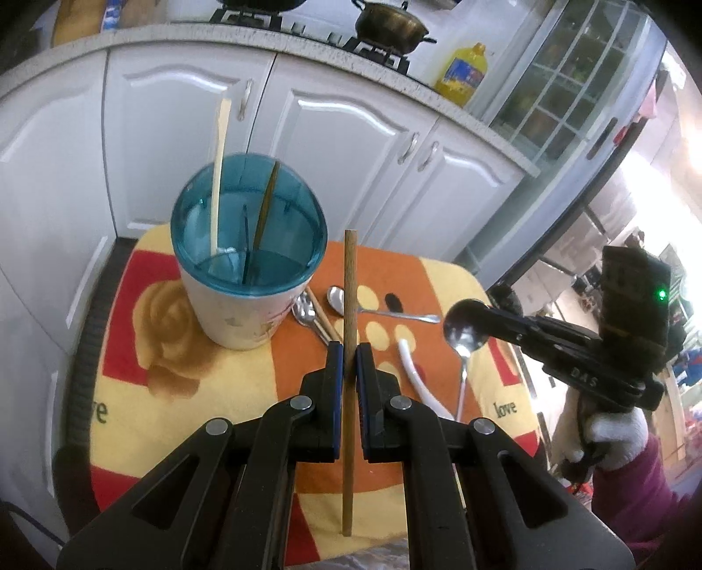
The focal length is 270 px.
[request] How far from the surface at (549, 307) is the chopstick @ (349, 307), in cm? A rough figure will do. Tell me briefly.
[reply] Close to 205 centimetres.
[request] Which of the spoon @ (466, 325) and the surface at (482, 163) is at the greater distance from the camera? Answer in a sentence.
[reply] The surface at (482, 163) is farther.
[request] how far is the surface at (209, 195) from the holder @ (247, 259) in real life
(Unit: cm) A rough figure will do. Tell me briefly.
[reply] Looks like 7 centimetres.
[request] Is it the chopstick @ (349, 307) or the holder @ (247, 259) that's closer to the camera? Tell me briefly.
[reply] Should be the chopstick.
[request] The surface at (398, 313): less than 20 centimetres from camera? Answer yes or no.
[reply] No
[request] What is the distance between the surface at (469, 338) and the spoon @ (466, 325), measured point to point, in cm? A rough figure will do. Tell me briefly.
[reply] approx 1 centimetre
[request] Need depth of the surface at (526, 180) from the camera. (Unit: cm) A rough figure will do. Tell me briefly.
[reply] 82 centimetres.
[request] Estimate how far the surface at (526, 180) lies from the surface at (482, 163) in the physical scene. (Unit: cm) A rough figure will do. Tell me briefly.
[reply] Roughly 27 centimetres in a straight line.
